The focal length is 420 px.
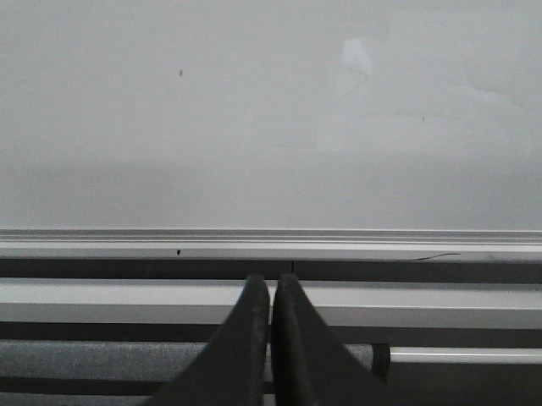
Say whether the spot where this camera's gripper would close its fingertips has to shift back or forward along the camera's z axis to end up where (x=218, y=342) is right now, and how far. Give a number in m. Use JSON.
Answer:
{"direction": "back", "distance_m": 0.038}

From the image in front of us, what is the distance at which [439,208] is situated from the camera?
21.6cm

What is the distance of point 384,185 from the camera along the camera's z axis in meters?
0.209

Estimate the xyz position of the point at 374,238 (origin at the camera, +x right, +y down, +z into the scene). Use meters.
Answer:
(0.056, 0.028, 0.228)

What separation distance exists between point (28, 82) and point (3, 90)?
14 mm

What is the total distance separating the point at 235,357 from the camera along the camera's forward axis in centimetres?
7.3

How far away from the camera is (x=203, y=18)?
0.175 meters

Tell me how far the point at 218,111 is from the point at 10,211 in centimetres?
13.4

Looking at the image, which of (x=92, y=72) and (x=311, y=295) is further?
(x=311, y=295)

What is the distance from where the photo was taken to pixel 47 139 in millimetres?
207

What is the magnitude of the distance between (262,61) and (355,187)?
77mm

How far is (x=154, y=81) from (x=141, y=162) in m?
0.043

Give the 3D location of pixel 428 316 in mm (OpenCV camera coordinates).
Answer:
(98, 82, 263)

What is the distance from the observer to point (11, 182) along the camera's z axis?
22.0cm

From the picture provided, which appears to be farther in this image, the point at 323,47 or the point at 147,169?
the point at 147,169

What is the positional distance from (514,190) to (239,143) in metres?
0.136

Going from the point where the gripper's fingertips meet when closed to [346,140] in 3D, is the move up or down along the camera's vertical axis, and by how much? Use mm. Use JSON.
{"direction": "up", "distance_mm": 54}

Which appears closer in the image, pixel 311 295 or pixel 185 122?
pixel 185 122

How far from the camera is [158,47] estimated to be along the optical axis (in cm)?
18.3

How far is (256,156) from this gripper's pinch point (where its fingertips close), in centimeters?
10.0

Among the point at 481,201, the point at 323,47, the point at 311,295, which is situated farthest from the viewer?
the point at 311,295

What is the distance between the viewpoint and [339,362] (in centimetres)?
7.3

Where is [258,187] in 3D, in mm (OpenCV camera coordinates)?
(-7, 1, 213)

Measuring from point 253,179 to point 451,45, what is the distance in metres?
0.106

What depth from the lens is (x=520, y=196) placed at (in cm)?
20.7

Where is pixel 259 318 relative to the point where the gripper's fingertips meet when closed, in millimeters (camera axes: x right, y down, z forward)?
(-2, -5, -29)

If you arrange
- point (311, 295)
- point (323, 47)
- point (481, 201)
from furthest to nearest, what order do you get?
1. point (311, 295)
2. point (481, 201)
3. point (323, 47)
